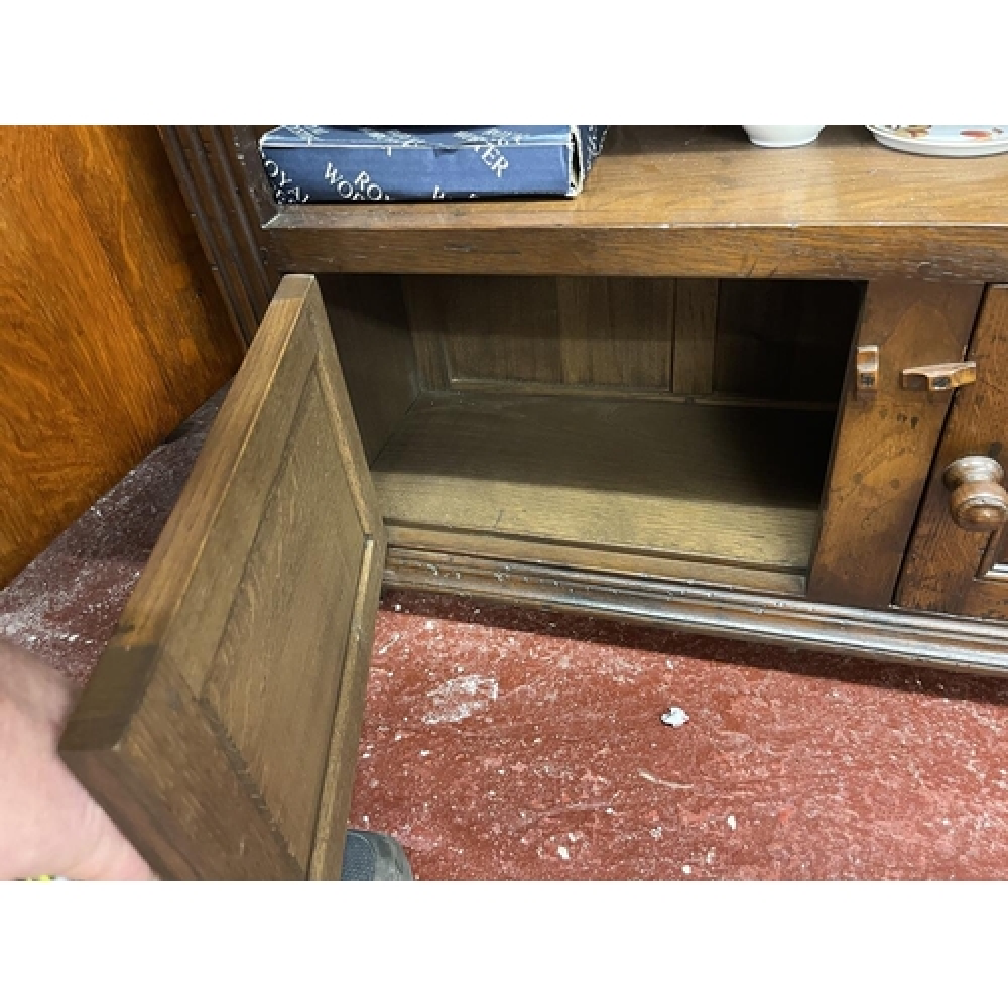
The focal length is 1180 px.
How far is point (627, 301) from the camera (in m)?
1.225
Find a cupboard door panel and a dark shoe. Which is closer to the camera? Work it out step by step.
Cupboard door panel: pixel (248, 632), depth ≈ 71.4 cm
Dark shoe: pixel (373, 857), depth ≈ 93.9 cm
Comparison: 71.4 < 93.9
Closer: cupboard door panel
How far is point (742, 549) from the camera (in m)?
1.047
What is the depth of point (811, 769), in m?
1.004
